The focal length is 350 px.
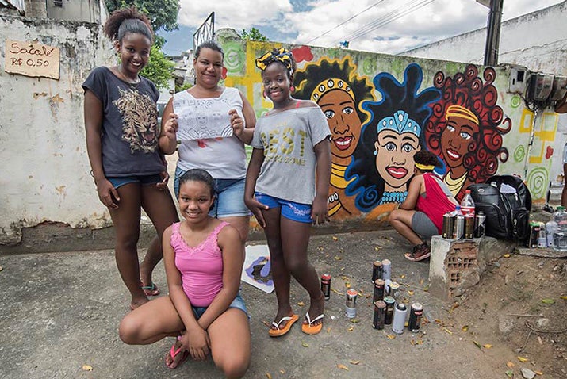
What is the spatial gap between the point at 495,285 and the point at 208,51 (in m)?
3.00

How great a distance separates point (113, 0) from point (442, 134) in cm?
2046

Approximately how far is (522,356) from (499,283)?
0.76m

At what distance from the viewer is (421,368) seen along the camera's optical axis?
7.44 ft

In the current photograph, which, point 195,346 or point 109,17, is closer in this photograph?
point 195,346

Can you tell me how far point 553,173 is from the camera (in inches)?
316

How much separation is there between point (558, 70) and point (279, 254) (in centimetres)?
1071

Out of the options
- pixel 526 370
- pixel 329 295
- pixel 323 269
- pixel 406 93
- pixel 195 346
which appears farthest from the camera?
pixel 406 93

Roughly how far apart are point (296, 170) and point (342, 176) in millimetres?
2344

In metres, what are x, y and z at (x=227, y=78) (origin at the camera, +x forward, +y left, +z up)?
(3.94, 0.64, 1.25)

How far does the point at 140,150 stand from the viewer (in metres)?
2.36

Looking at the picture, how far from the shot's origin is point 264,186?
7.79ft

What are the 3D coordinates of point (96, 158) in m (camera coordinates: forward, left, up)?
(2.25, 1.21, 0.20)

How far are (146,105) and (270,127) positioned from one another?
2.91ft

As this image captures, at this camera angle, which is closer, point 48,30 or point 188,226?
point 188,226

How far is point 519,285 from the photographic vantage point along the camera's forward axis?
292cm

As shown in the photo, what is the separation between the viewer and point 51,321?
2.63m

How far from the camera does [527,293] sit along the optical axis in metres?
2.82

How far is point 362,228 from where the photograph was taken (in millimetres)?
4818

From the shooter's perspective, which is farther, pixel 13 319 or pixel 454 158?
pixel 454 158

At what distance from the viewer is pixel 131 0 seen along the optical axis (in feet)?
64.9

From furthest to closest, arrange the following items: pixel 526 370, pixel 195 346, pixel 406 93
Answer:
pixel 406 93 → pixel 526 370 → pixel 195 346

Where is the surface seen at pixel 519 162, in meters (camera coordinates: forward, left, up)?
(5.66, -3.81, 0.43)
